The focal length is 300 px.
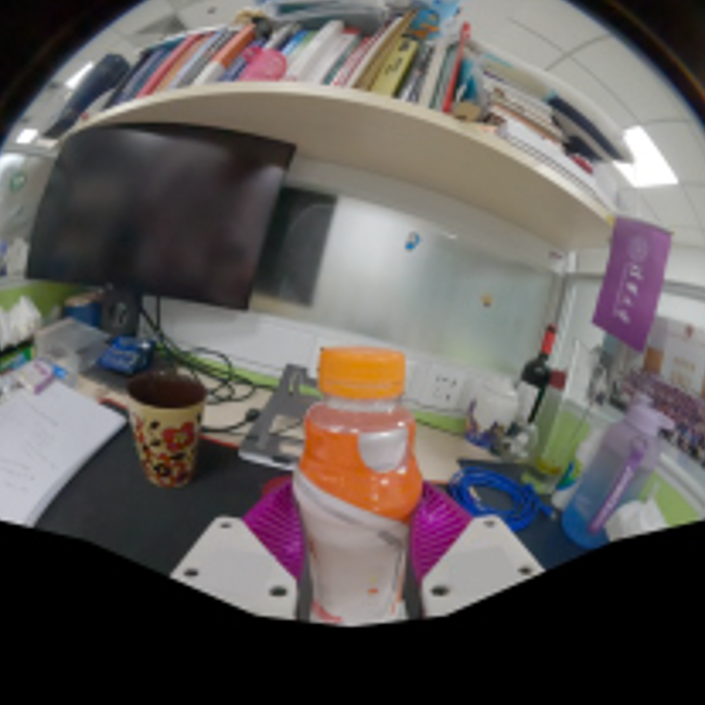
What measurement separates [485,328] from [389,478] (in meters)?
0.571

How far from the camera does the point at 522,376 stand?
0.562 m

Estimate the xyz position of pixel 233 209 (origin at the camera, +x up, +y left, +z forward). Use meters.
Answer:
(0.243, 0.202, 0.434)

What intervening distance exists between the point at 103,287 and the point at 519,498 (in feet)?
2.595

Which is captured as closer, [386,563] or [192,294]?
[386,563]

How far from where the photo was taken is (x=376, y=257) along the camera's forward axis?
553 mm

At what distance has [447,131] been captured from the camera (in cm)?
28.2

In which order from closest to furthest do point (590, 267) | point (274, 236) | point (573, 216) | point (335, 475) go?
1. point (335, 475)
2. point (573, 216)
3. point (274, 236)
4. point (590, 267)

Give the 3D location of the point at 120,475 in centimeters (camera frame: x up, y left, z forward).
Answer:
(-13.3, 25.3, 22.6)

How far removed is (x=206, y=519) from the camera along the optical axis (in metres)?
0.230

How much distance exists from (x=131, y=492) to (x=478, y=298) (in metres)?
0.665

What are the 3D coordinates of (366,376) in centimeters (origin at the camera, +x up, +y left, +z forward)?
(-0.8, -0.5, 9.9)

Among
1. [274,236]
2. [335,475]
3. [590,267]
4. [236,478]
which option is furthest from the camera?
[590,267]

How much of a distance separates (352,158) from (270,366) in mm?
426

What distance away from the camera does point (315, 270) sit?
553mm

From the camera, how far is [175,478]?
9.82 inches

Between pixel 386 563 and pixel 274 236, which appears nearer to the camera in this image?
pixel 386 563

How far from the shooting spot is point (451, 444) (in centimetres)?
54.5

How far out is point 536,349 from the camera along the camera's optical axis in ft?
2.006

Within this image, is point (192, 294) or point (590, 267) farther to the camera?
point (590, 267)

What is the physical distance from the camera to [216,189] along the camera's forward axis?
1.346ft

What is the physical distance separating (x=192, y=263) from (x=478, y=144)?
477mm

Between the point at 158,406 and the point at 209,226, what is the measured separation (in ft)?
1.026
